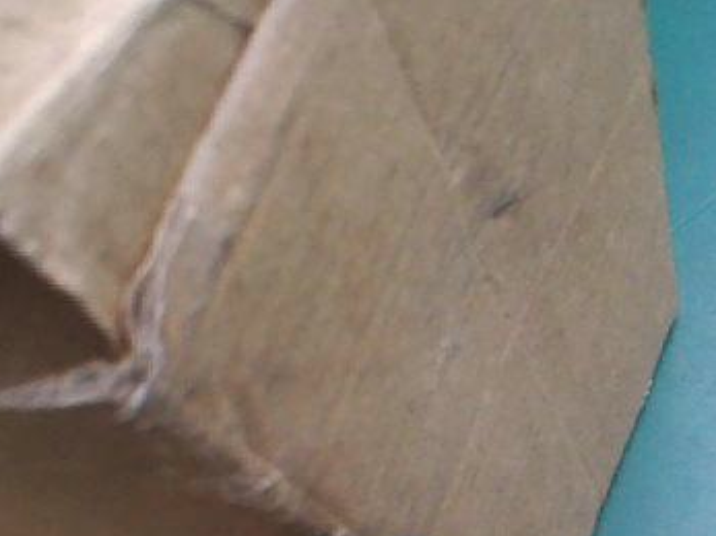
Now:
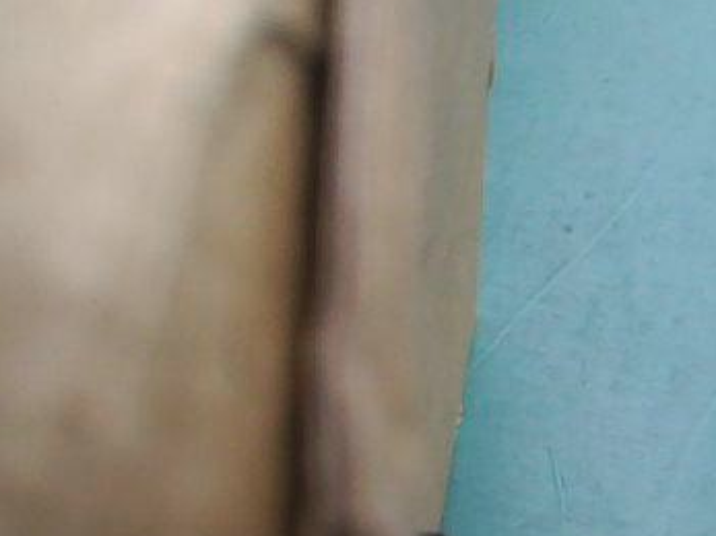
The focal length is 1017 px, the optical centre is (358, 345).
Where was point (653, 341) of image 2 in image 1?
out of view
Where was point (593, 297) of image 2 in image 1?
out of view
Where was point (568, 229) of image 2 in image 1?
out of view
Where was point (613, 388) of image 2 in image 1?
out of view
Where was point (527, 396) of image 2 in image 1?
out of view
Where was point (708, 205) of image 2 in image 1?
out of view
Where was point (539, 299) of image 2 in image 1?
out of view
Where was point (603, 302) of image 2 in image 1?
out of view
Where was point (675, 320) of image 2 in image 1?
out of view
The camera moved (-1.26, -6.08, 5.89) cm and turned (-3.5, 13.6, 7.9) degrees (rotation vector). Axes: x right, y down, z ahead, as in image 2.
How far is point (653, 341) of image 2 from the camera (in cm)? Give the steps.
In image 1: out of view, so can't triangulate
Depth ~ 21.9 cm
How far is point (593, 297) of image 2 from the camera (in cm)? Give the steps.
In image 1: out of view, so can't triangulate
Depth ~ 22.4 cm
